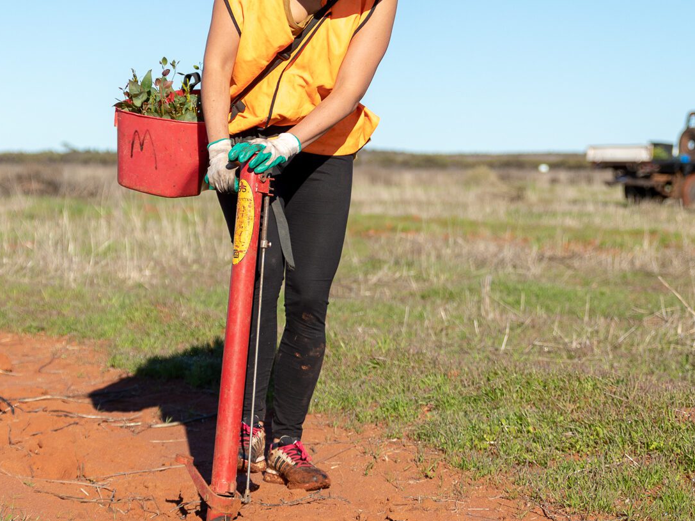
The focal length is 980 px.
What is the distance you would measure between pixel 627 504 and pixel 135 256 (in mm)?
8497

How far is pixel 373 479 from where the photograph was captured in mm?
4314

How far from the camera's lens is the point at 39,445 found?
4.68m

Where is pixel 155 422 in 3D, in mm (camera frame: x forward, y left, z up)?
(5234, 1015, -853)

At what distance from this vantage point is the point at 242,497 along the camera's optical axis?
3912 mm

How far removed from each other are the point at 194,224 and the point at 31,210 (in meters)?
5.44

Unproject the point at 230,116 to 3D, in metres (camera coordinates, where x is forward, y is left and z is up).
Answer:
(3.71, 0.44, 0.55)

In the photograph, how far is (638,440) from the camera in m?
4.32

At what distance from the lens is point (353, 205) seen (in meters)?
22.5

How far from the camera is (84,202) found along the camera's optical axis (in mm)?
22243

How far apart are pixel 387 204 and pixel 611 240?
899cm

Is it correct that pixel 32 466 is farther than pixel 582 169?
No

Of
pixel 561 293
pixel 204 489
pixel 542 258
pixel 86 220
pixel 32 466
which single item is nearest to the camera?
pixel 204 489

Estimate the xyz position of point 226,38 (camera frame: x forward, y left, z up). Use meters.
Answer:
(3.55, 0.44, 0.81)

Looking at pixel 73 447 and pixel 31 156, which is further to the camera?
pixel 31 156

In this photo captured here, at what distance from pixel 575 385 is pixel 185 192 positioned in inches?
91.3

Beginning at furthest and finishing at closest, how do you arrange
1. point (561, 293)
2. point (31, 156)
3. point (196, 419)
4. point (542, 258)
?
point (31, 156) > point (542, 258) > point (561, 293) > point (196, 419)

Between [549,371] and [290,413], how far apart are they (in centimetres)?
179

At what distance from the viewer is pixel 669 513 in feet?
12.2

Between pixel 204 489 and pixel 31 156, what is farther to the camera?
pixel 31 156

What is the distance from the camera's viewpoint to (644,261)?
12038mm

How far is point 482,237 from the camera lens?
1573 centimetres

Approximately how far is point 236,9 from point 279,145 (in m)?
0.54
